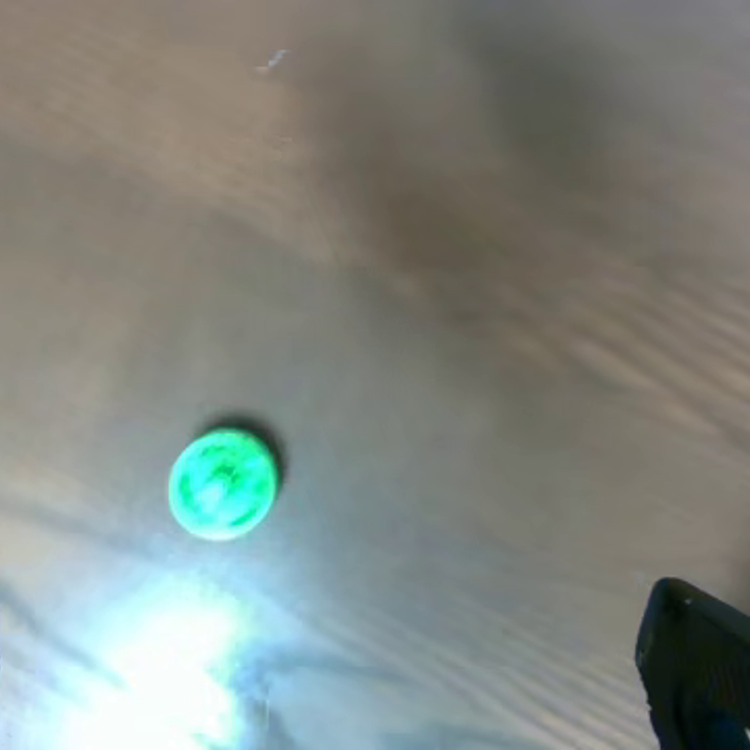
From the look of it, the small green ball near (223, 484) is 0.338 m from the camera.
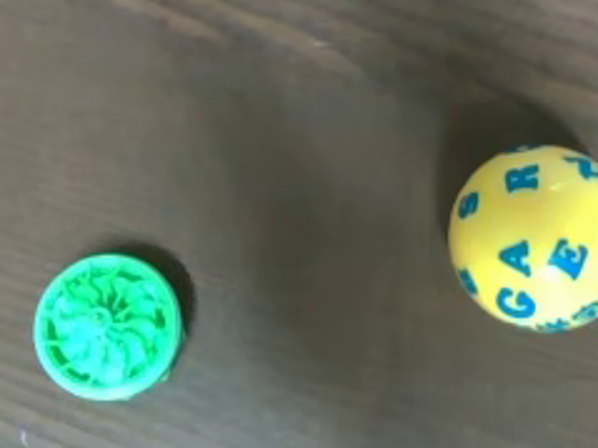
From the look of it, the ball near (541, 239) is 0.262 m from the camera.
